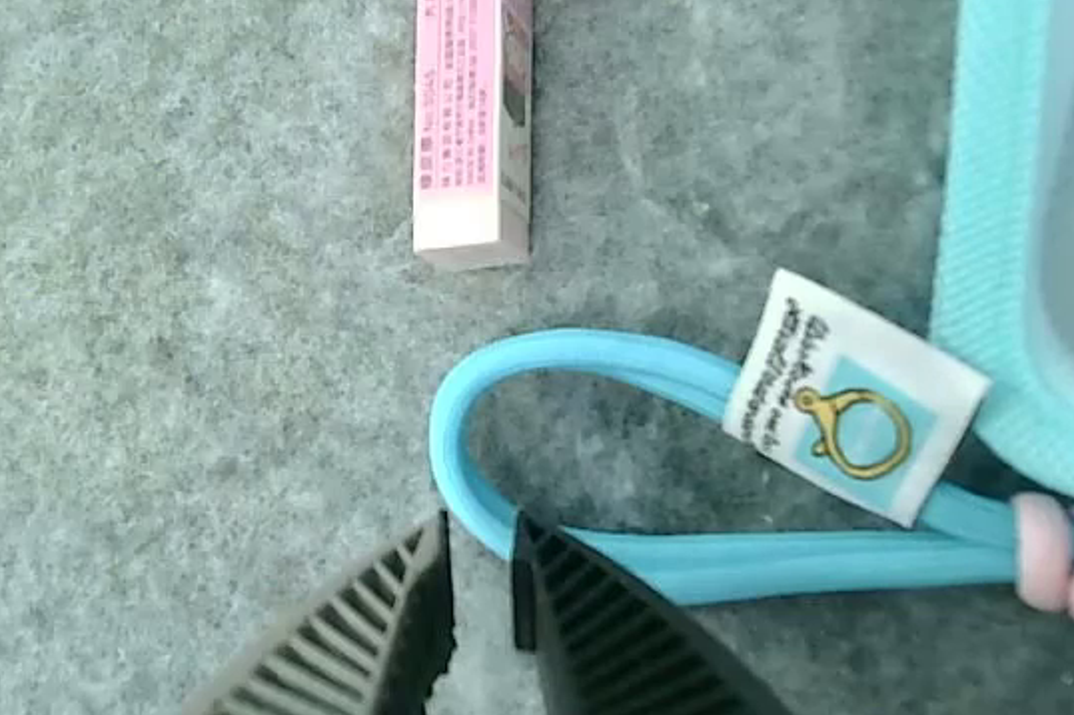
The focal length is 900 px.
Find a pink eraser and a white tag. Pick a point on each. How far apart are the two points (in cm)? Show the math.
Pink eraser: at (476, 88), depth: about 14.0 cm
White tag: at (851, 402), depth: about 11.7 cm
Gap across the image: about 7.0 cm
Depth gap = 14.0 - 11.7 = 2.3 cm
Distance = sqrt(gap across the image^2 + depth gap^2) = sqrt(7.0^2 + 2.3^2) = 7.4 cm
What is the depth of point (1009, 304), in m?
0.11
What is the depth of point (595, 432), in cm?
14.2
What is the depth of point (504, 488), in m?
0.15
